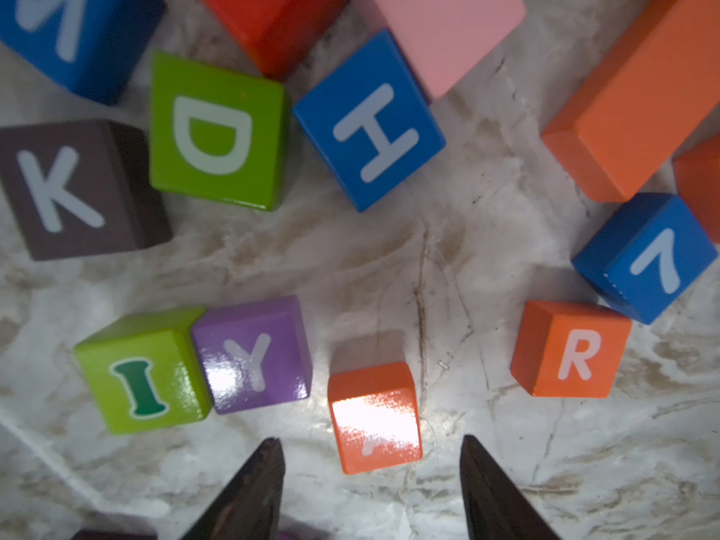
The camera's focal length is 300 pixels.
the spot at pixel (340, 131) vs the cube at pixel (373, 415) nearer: spot at pixel (340, 131)
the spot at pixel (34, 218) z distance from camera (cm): 7.8
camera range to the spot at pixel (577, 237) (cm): 10.3
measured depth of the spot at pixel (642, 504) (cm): 13.8
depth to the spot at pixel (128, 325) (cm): 9.2
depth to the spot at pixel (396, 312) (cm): 10.6
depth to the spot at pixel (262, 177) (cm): 7.8
